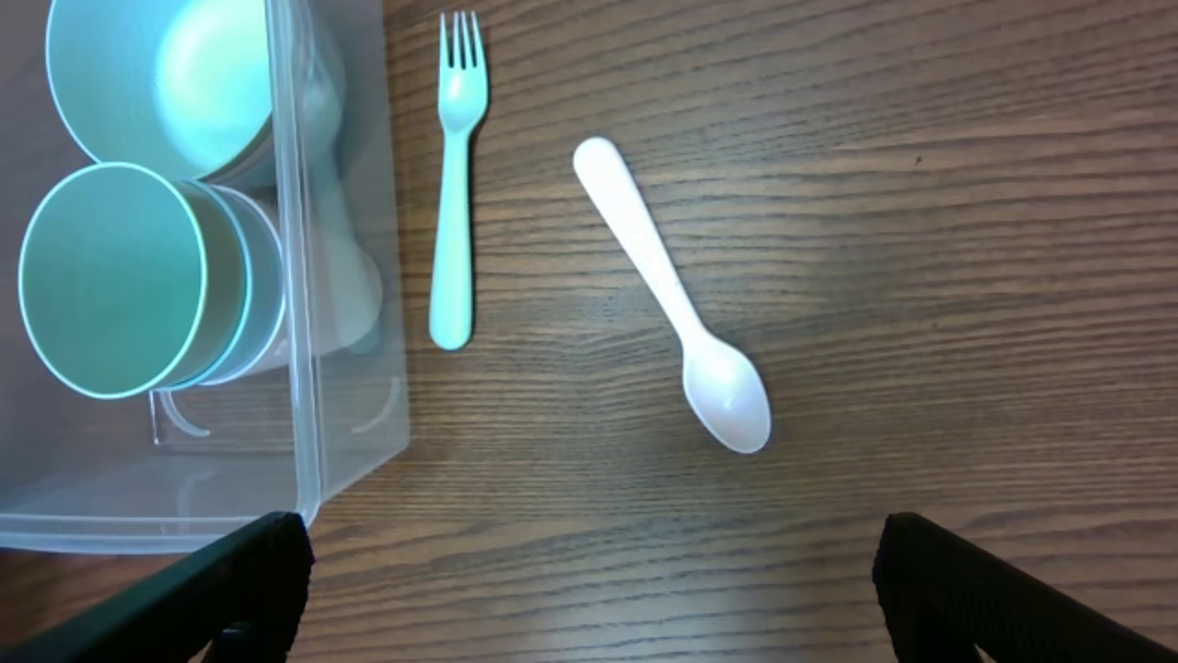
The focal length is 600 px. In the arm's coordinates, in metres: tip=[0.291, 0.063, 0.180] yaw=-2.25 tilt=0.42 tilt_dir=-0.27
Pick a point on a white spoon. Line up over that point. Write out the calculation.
White spoon: at (722, 380)
Where the gripper would land: (655, 385)
Offset right in the picture ≈ 0.030 m
Offset up in the picture ≈ 0.005 m
Picture right, in the arm's axes = (cos(yaw), sin(yaw)) = (cos(-2.25), sin(-2.25)) = (-0.628, -0.778)
Picture up, in the arm's axes = (-sin(yaw), cos(yaw)) = (0.778, -0.628)
Move = offset right × picture right + offset up × picture up = 0.030 × (-0.628, -0.778) + 0.005 × (0.778, -0.628) = (-0.015, -0.026) m
Goal = tip + move = (0.291, 0.063) + (-0.015, -0.026) = (0.276, 0.037) m
Length of the move = √((-0.015)² + (-0.026)²) = 0.030 m
Already lined up (within 0.02 m)? 0.030 ≥ 0.02, so no
